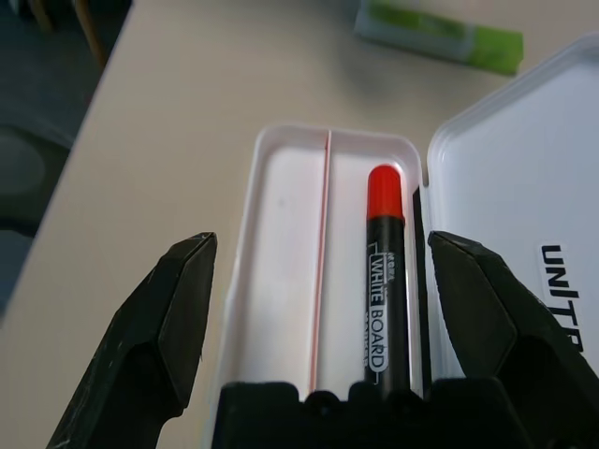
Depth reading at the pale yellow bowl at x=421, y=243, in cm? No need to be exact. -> not in view
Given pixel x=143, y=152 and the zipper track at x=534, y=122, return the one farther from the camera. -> zipper track not visible
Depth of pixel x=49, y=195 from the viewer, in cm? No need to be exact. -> 34
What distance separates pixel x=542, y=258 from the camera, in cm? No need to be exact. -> 13
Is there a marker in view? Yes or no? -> yes
